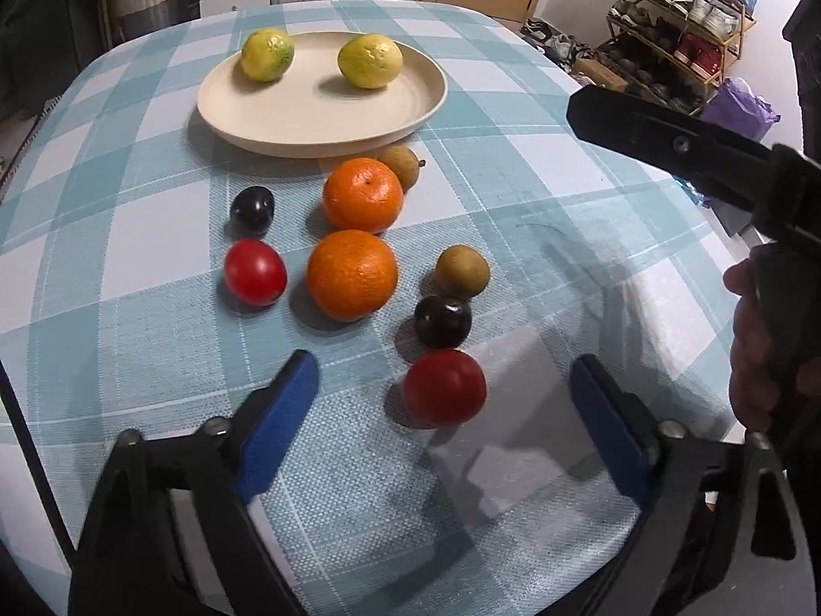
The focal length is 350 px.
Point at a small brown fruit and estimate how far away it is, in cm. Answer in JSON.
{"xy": [463, 273], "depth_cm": 17.6}
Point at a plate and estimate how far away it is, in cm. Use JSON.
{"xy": [309, 112], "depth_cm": 26.0}
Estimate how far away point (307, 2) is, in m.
0.461
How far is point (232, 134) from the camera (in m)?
0.190
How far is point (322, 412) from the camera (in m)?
0.145
